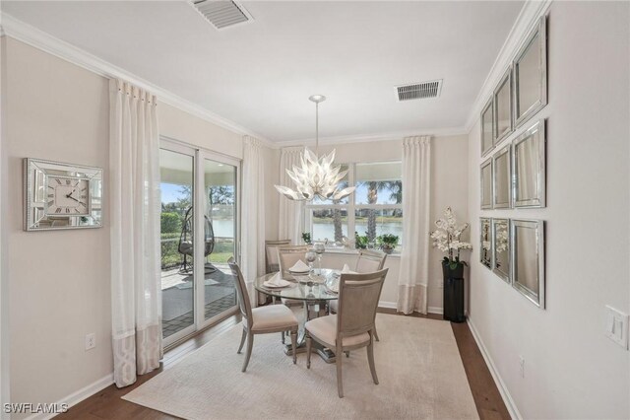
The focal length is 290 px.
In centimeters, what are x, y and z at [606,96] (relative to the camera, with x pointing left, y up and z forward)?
(-111, 43, 112)

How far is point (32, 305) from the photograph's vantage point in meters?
2.05

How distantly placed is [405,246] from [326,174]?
2069 millimetres

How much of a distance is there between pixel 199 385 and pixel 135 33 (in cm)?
277

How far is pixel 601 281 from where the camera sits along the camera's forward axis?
115cm

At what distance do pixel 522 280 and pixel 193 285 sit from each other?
11.2 ft

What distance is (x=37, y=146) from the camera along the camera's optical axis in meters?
2.07

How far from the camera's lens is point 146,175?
2.77 meters

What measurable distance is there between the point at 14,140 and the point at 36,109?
272 millimetres

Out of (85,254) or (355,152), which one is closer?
(85,254)

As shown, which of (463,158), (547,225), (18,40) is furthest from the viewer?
(463,158)

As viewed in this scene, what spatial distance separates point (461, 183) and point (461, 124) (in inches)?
33.1

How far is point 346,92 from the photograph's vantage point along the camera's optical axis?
10.1ft

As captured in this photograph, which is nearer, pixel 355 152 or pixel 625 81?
pixel 625 81

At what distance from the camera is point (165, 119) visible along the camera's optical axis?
314 cm

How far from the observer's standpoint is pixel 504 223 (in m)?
2.35

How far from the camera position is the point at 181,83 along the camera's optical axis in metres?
2.87

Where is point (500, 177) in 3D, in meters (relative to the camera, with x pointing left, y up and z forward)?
(-1.56, 0.27, 2.47)

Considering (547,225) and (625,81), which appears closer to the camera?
(625,81)

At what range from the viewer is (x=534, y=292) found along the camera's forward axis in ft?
5.85

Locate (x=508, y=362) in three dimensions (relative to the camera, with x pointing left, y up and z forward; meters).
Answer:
(-1.50, -1.18, 2.29)

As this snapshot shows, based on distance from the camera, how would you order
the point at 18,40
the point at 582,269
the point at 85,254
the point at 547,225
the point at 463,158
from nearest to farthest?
the point at 582,269 → the point at 547,225 → the point at 18,40 → the point at 85,254 → the point at 463,158

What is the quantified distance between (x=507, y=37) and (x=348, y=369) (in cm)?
298
